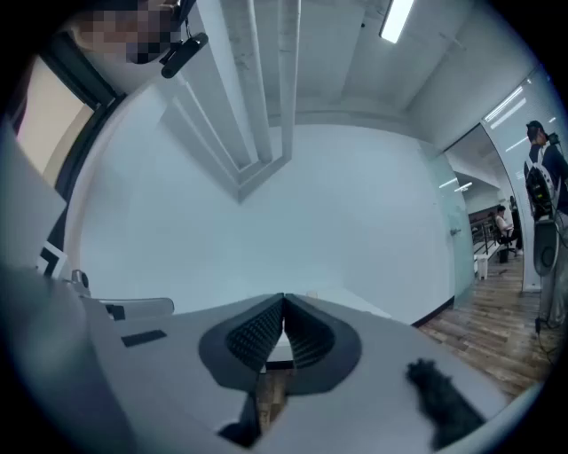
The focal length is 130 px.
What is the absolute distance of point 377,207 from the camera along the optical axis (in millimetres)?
1141

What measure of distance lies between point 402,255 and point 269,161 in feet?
5.25

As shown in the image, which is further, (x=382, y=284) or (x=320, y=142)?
(x=320, y=142)

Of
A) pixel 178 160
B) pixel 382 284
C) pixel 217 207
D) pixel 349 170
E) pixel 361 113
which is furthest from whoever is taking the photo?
pixel 361 113

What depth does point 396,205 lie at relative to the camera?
1.15 metres

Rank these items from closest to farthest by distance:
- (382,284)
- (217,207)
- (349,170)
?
(217,207) → (382,284) → (349,170)

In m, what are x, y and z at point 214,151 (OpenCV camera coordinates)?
(-0.458, -0.483, 0.737)

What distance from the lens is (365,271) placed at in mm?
1030

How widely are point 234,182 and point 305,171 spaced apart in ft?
2.17

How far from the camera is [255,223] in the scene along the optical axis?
1.13 meters

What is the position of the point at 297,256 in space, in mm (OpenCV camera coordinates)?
(98, 248, 1067)

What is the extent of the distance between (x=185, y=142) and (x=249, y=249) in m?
0.86

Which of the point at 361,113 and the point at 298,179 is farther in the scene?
the point at 361,113

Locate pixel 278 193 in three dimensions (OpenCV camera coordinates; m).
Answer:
(-0.066, -0.291, 1.177)

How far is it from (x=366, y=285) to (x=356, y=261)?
0.23m

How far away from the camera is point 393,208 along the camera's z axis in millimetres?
1139

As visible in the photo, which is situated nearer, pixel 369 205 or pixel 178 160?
pixel 178 160

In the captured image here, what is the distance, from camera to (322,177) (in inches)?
47.39

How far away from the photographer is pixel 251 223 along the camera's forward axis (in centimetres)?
112.7

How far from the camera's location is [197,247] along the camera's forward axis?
1.746 ft

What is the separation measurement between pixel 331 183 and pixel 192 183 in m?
1.11

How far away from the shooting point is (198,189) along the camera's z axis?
1.879ft

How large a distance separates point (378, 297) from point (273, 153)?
1.70 m
